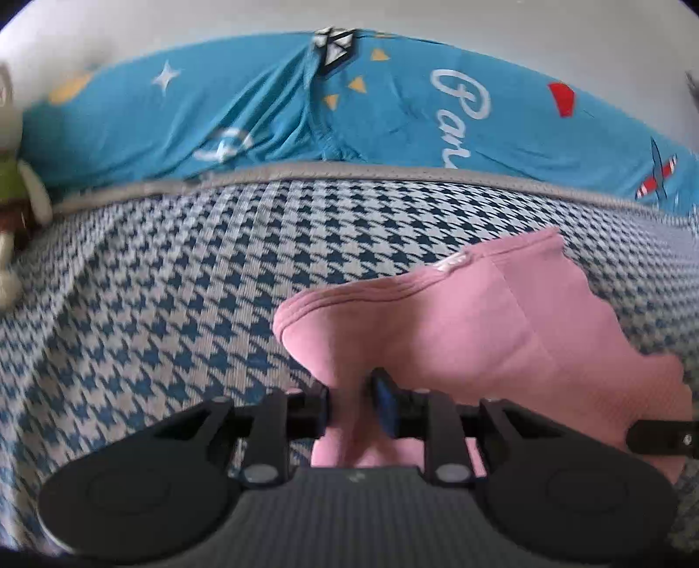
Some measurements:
[INFO] camera range to the blue-and-white houndstooth bed cover located at [153, 297]: 211 mm
[INFO] lens-to-pink garment located at [459, 319] distance: 166 mm
[INFO] Euclidean the teal cartoon-print pillow located at [371, 109]–the pink garment located at [459, 319]: 285 mm
[INFO] the teal cartoon-print pillow located at [371, 109] depth estimate: 331 mm
